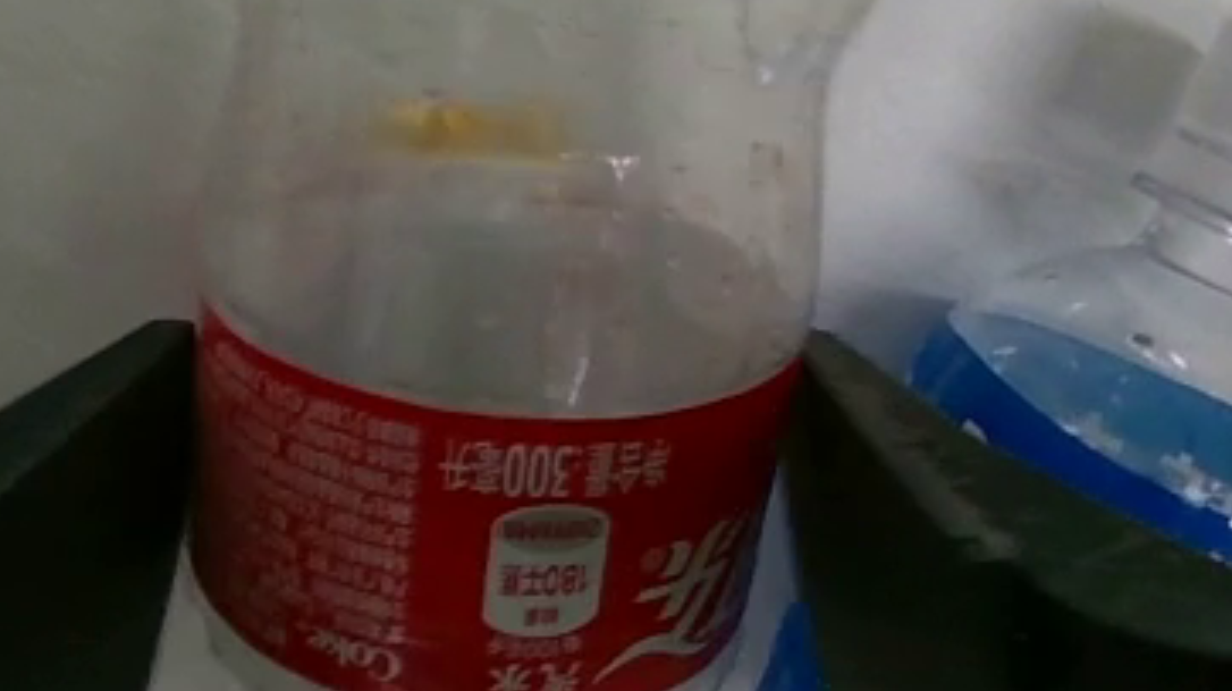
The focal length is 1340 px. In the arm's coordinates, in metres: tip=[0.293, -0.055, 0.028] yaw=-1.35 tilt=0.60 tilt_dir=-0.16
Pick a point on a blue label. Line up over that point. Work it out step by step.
Blue label: pixel (1128, 434)
Going straight down, the gripper lands at: (484, 357)
Gap right in the image ≈ 0.064 m
Gap up in the image ≈ -0.003 m
Image right, in the arm's axes = (cos(yaw), sin(yaw)) = (cos(-1.35), sin(-1.35)) = (0.219, -0.976)
Image up, in the arm's axes = (-sin(yaw), cos(yaw)) = (0.976, 0.219)
Move = gap right · image right + gap up · image up = 0.064 · (0.219, -0.976) + (-0.003) · (0.976, 0.219) = (0.011, -0.063) m
Target = tip + move = (0.293, -0.055) + (0.011, -0.063) = (0.304, -0.118) m
Distance to move = √(0.011² + (-0.063)²) = 0.064 m
Lined up to begin with (within 0.02 m)? 0.064 ≥ 0.02, so no
